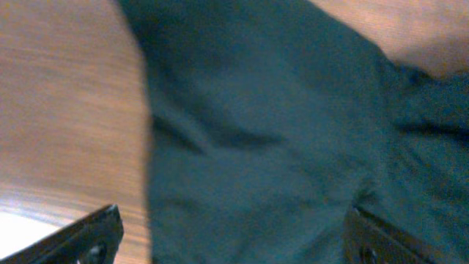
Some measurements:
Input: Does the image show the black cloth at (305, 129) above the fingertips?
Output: yes
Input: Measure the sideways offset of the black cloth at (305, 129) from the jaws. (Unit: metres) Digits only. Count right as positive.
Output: +0.082
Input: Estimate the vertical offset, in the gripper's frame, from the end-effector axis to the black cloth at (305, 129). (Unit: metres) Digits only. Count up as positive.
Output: -0.039
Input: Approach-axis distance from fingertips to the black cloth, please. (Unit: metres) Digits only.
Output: 0.176
